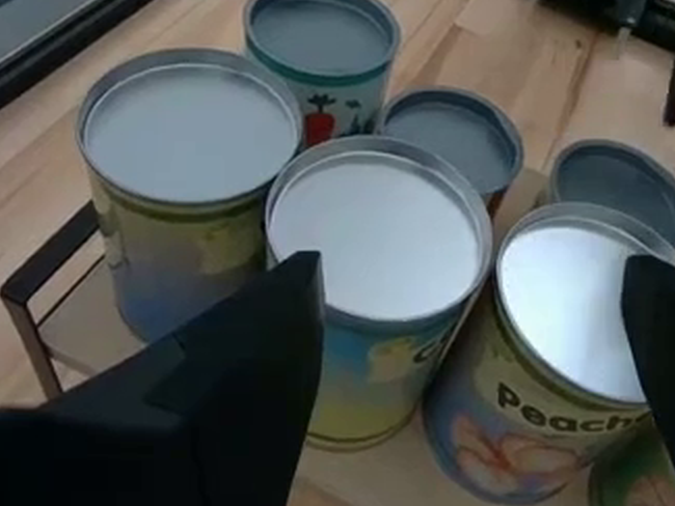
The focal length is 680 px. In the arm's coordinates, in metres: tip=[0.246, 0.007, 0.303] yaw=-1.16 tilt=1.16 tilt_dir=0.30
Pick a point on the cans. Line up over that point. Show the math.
Cans: at (376, 243)
Where the gripper would land: below the picture
Gap right in the picture ~ -0.010 m
Gap up in the picture ~ 0.051 m
Picture right, in the arm's axes = (cos(yaw), sin(yaw)) = (cos(-1.16), sin(-1.16)) = (0.399, -0.917)
Picture up, in the arm's axes = (-sin(yaw), cos(yaw)) = (0.917, 0.399)
Move = gap right * picture right + gap up * picture up = -0.010 * (0.399, -0.917) + 0.051 * (0.917, 0.399) = (0.043, 0.030) m
Goal = tip + move = (0.246, 0.007) + (0.043, 0.030) = (0.289, 0.037) m
Length of the move = sqrt(0.043**2 + 0.030**2) = 0.052 m
Already lined up (within 0.02 m)? 0.052 >= 0.02, so no
